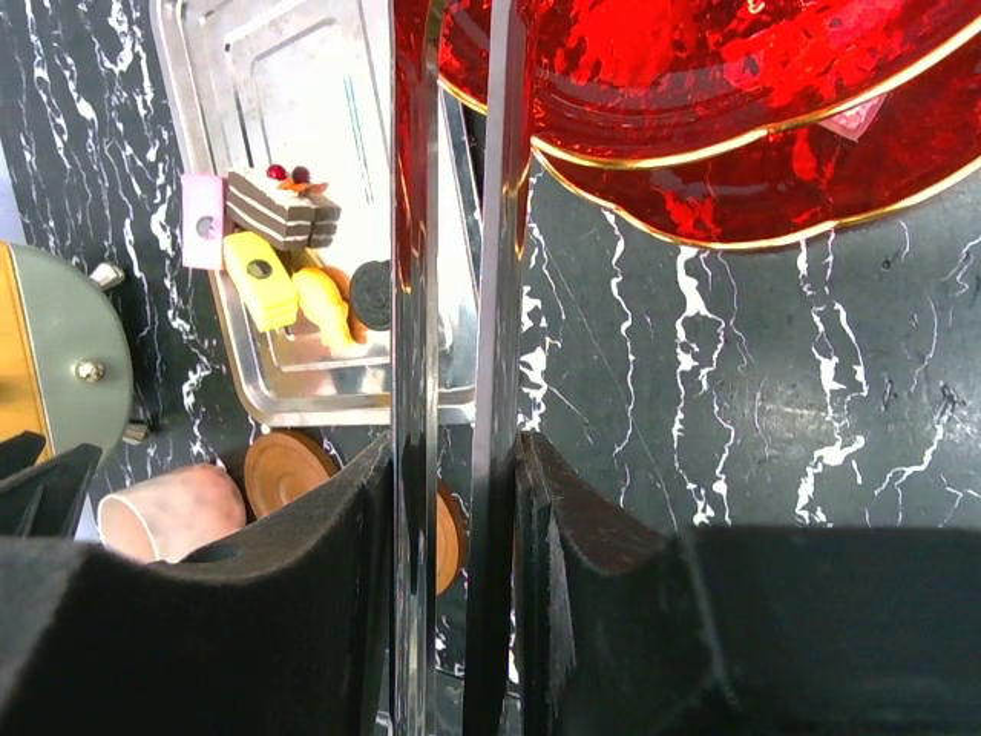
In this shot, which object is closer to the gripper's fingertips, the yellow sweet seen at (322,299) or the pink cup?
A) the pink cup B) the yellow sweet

B) the yellow sweet

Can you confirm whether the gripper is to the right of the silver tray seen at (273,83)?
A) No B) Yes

B) Yes

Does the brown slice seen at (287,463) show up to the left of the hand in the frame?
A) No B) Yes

B) Yes

